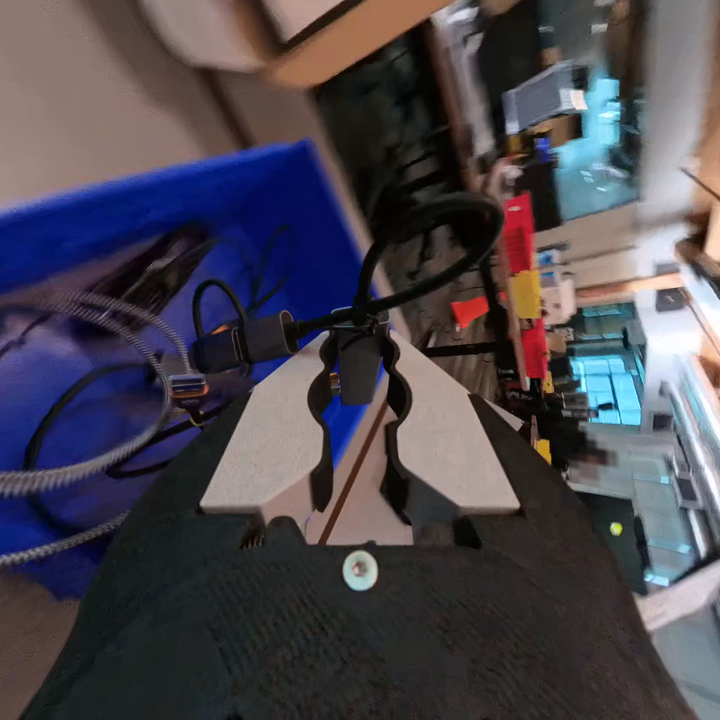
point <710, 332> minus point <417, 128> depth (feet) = 5.8
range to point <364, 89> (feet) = 6.6
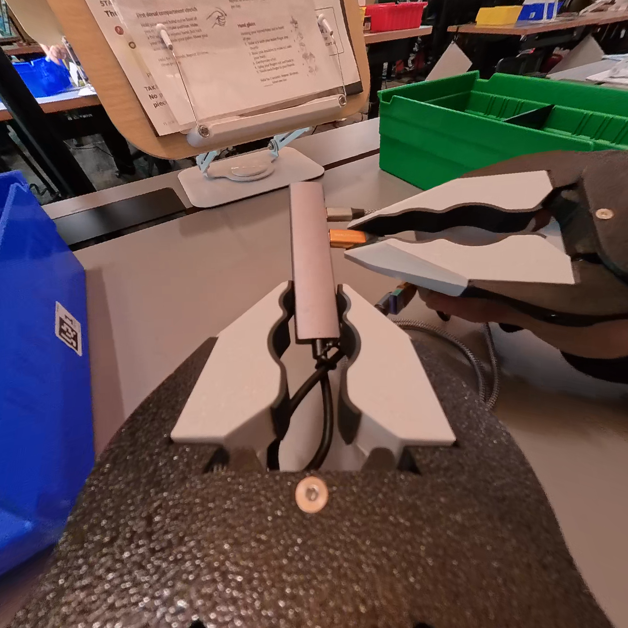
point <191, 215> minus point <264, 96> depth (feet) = 0.2
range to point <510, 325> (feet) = 0.6
